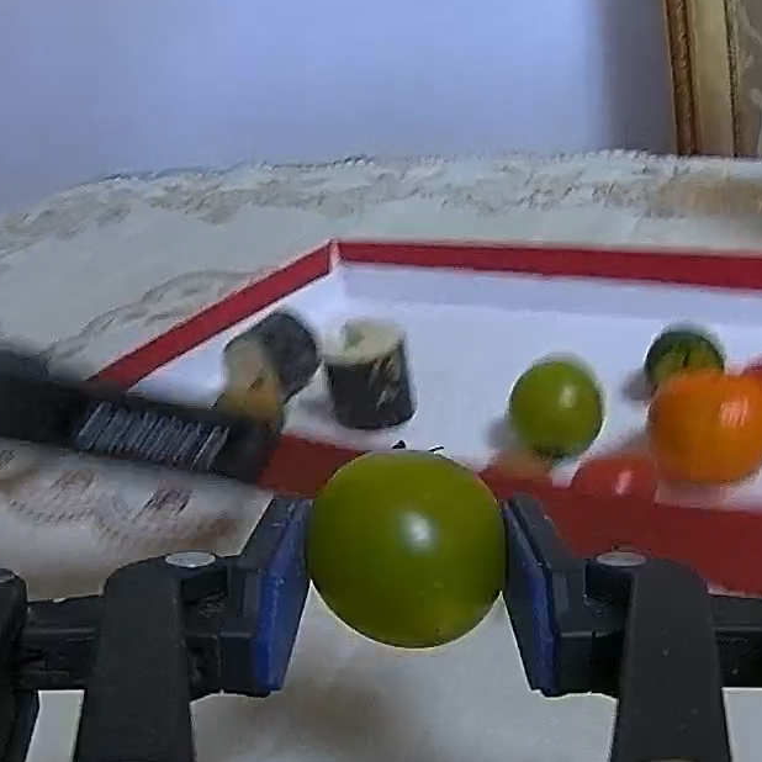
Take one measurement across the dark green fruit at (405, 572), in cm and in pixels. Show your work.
True size ≈ 2.9 cm
Edges: (405, 450), (405, 646)
Apparent size = 646 − 450 = 196 px
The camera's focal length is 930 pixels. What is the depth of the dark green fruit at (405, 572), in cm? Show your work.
Depth = focal length × true size / apparent size = 930 × 2.9 / 196 = 13.8 cm
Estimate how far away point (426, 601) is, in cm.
12.7
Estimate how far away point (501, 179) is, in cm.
74.8
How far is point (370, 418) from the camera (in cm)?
36.3
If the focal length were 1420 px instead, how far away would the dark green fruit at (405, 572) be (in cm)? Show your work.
Depth = focal length × true size / apparent size = 1420 × 2.9 / 196 = 21.0 cm
